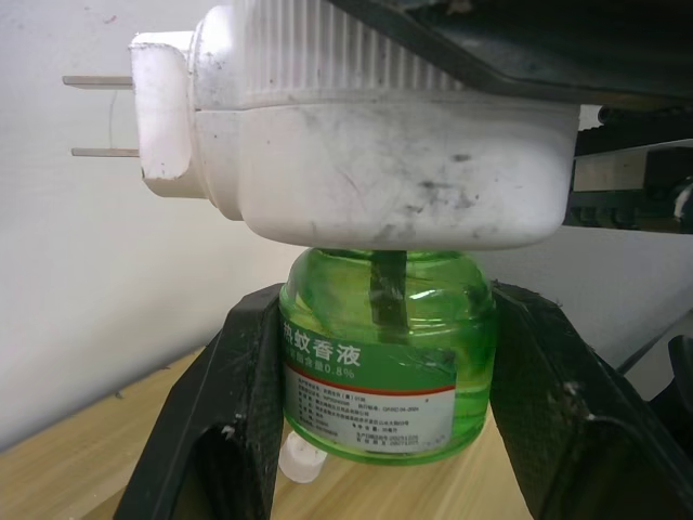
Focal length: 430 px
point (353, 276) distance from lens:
6.8 cm
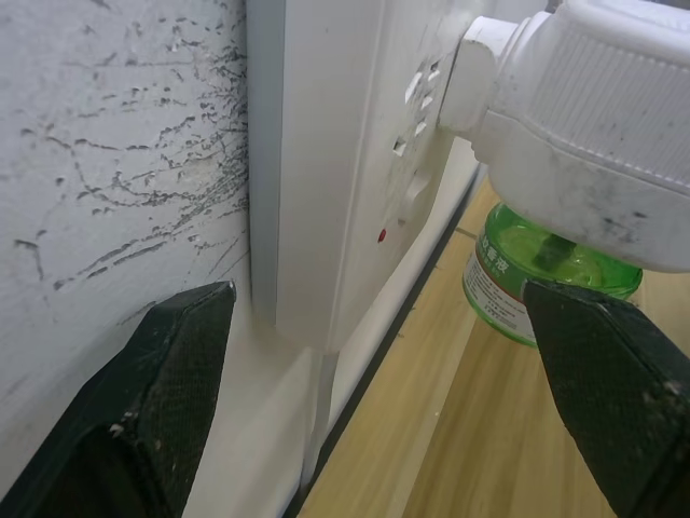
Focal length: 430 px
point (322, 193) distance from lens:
8.9 cm
